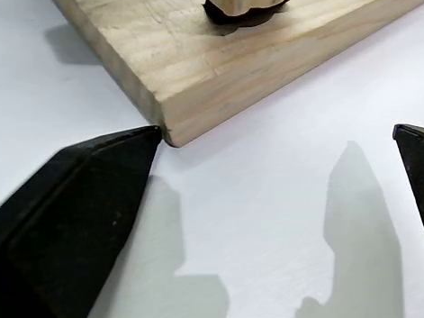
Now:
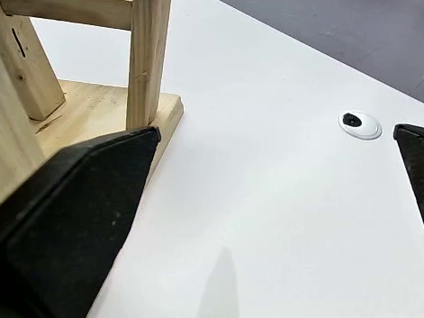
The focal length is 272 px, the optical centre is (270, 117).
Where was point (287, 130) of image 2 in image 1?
out of view
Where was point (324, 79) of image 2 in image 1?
out of view
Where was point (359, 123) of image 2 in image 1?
out of view
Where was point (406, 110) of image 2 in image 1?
out of view
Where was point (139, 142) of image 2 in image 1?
on the gripper
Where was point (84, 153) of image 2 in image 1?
on the gripper
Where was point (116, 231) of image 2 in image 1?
on the gripper
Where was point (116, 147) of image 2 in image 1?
on the gripper
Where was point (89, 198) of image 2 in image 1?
on the gripper
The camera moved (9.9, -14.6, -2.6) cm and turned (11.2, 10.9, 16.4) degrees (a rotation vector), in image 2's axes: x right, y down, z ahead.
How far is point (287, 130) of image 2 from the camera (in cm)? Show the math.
Same point in image 1: out of view, so can't triangulate
Depth ≈ 35.0 cm
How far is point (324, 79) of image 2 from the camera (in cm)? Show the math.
Same point in image 1: out of view, so can't triangulate
Depth ≈ 45.6 cm
